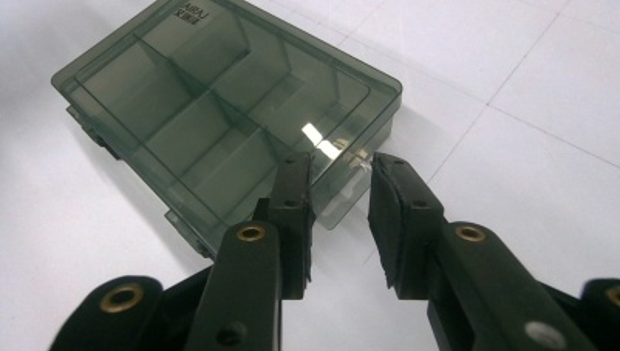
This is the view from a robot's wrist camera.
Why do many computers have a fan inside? The fan moves air over the hot parts to keep them from overheating.
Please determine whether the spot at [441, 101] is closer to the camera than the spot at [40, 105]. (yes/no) yes
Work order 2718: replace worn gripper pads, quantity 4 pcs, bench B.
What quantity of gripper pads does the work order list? 4 pcs
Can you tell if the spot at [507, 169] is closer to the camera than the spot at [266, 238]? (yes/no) no
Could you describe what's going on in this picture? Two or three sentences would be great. A translucent, smoky grey-green plastic case with several compartments rests on a white surface marked with thin lines. Two black gripper fingers reach in from the bottom of the picture, with their tips close to one corner of the case.
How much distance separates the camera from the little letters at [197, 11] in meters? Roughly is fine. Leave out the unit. 0.25
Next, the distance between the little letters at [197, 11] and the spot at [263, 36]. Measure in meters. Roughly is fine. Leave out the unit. 0.06
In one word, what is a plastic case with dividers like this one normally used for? Storage
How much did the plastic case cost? I can't tell its price from the photo.
